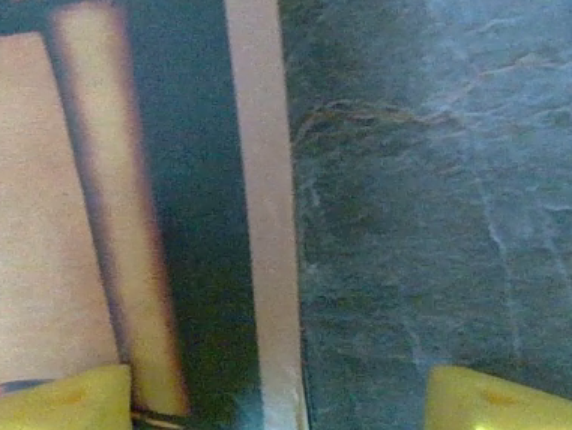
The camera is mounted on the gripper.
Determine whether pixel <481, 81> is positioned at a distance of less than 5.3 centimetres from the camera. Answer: no
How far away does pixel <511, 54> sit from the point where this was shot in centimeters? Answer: 8.1 centimetres
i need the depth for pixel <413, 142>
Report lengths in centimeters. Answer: 9.2 centimetres
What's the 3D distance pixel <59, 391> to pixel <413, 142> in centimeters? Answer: 6.4 centimetres
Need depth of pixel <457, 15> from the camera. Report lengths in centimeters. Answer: 8.4 centimetres
